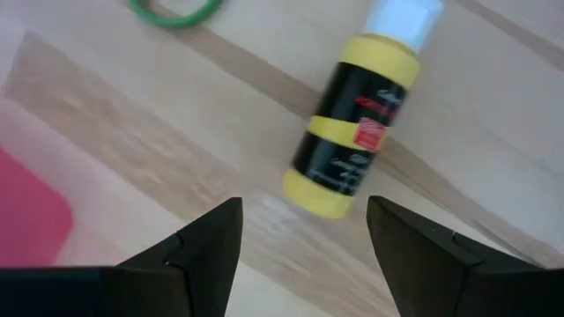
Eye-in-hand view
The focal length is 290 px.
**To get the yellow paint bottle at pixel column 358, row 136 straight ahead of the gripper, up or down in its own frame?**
Up.

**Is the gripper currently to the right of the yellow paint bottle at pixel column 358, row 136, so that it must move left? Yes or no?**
No.

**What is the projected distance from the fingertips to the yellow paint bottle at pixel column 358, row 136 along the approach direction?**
Approx. 0.017 m.

